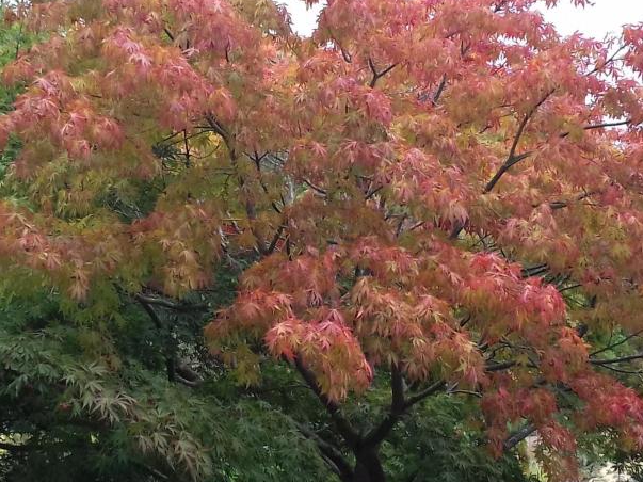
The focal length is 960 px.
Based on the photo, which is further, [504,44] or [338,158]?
[504,44]

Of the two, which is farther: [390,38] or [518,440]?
[518,440]

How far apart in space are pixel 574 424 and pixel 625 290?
1071mm

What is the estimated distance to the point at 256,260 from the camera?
21.9 feet

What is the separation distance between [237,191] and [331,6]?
155 centimetres

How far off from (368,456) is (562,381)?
2.22 m

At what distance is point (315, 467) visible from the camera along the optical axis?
7.00 m

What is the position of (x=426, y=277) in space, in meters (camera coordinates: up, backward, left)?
(-0.21, -5.59, -0.61)

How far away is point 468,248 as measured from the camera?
6555mm

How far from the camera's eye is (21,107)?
5558 mm

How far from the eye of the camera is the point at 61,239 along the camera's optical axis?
554 cm

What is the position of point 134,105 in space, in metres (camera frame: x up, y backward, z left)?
(0.82, -5.80, 1.12)

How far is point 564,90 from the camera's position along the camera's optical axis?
6.39 m

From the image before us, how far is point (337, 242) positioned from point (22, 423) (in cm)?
278

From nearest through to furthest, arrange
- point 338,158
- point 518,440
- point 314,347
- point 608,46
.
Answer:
point 314,347 → point 338,158 → point 608,46 → point 518,440

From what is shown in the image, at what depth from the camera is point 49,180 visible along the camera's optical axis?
6200 millimetres

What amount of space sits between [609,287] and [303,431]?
8.31 feet

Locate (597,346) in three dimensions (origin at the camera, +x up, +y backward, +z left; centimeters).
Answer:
(-85, -774, -223)

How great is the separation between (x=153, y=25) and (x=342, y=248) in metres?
1.85

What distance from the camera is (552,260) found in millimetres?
6102

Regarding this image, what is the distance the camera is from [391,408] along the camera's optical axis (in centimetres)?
715

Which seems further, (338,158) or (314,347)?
(338,158)

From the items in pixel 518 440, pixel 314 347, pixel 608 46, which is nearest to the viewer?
pixel 314 347
